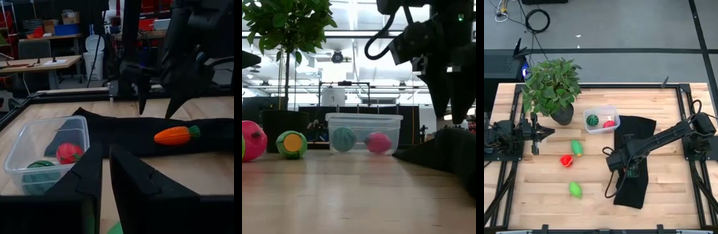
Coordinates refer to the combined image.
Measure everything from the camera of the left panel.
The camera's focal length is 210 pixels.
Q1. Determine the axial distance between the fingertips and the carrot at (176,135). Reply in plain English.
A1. Counting only the direction the gripper points, the carrot at (176,135) is ahead of the jaw tips by 12.1 inches.

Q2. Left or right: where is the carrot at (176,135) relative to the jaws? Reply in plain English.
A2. To bring the tool in line with the carrot at (176,135), nudge it right.

